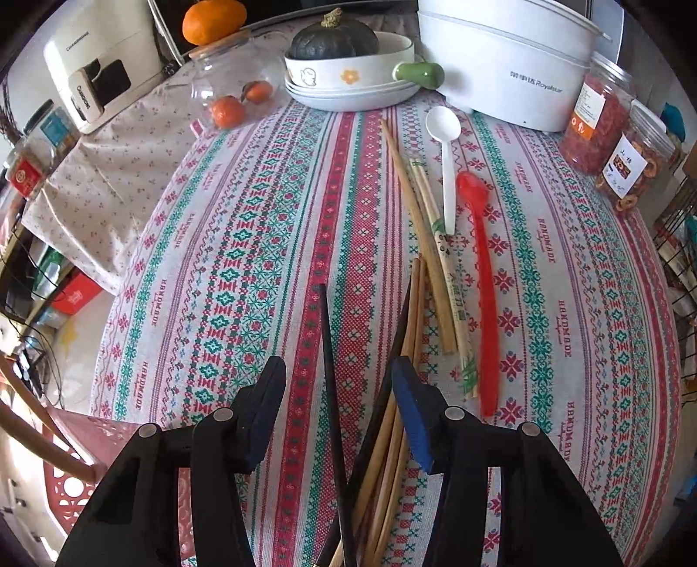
Operator: Check whether the distance from the camera to the red spoon at column 486, row 279 exceeds 30 cm.
Robot: no
Operator: Given 30 cm, is the white spoon at column 447, row 175 nearer the camera than that?
Robot: yes
Operator: From where the camera stands, is the black chopstick at column 330, row 371 or the spot at column 211, row 161 closer?
Robot: The black chopstick at column 330, row 371 is nearer the lens.
Operator: From where this photo was taken, how far away is the spot at column 189, row 123 in cm?
Robot: It's about 37.7 cm away.
Operator: i need the depth for the spot at column 327, row 310
Use cm.
Robot: The camera is 16.6 cm from the spot at column 327, row 310.
Operator: Which of these is closer to the viewer: the spot at column 311, row 388 or the spot at column 252, row 394?
Robot: The spot at column 252, row 394 is nearer.
Operator: Checking: how far is the black chopstick at column 330, row 371 from the white spoon at column 447, row 175 in cm?
Robot: Around 17.1 cm, point to point.
Operator: The spot at column 499, row 457 or the spot at column 155, row 143: which one is nearer the camera?
Robot: The spot at column 499, row 457, by the look of it.
